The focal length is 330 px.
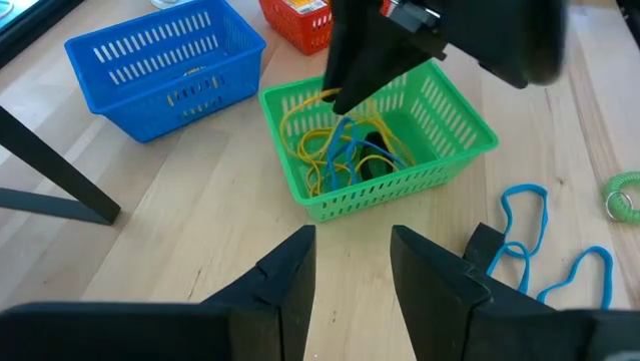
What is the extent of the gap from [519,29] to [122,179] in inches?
11.73

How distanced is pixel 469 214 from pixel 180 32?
33.5 cm

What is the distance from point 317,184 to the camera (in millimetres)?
264

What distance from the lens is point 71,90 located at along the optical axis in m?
0.342

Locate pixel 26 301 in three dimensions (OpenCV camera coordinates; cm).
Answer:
(-20.1, 8.3, 22.1)

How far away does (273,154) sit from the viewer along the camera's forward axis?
0.293 metres

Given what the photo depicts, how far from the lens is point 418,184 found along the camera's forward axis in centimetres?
24.9

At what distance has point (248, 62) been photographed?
292 millimetres

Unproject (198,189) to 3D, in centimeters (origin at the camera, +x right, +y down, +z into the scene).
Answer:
(-10.2, 0.7, 27.3)

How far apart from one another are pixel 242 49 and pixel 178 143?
0.116 metres

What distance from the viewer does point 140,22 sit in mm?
318

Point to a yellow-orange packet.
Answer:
[299, 4]

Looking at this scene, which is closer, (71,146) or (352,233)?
(352,233)

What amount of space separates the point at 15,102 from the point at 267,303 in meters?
0.419

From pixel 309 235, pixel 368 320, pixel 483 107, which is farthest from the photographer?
pixel 483 107

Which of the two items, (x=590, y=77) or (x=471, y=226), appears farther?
(x=590, y=77)

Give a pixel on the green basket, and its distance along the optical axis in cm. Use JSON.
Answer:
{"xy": [401, 181], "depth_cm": 22.5}

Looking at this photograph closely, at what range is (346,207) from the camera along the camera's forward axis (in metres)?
0.240

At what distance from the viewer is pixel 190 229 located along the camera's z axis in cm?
25.2
